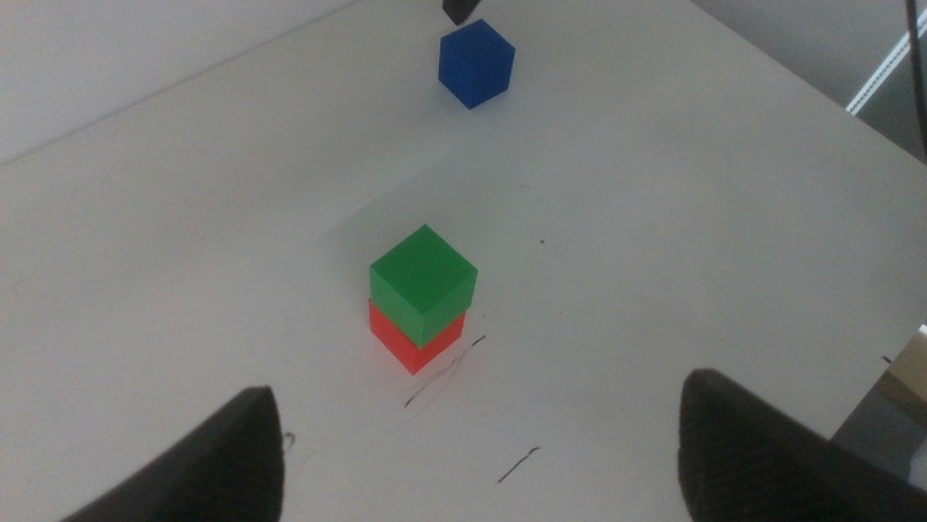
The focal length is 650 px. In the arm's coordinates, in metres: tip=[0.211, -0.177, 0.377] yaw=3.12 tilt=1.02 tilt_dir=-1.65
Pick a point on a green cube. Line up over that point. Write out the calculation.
Green cube: at (422, 280)
Going straight down, the gripper lands: below the picture
Gap right in the picture: about -0.012 m
Gap up in the picture: about 0.191 m
Picture right, in the arm's axes = (cos(yaw), sin(yaw)) = (cos(3.12), sin(3.12)) = (-1.000, 0.022)
Picture up, in the arm's axes = (-sin(yaw), cos(yaw)) = (-0.022, -1.000)
Move = gap right * picture right + gap up * picture up = -0.012 * (-1.000, 0.022) + 0.191 * (-0.022, -1.000) = (0.008, -0.191) m
Target = tip + move = (0.211, -0.177) + (0.008, -0.191) = (0.219, -0.368) m
Distance to move = sqrt(0.008^2 + (-0.191)^2) = 0.191 m
Lined up to begin with (within 0.02 m)? 0.191 >= 0.02, so no
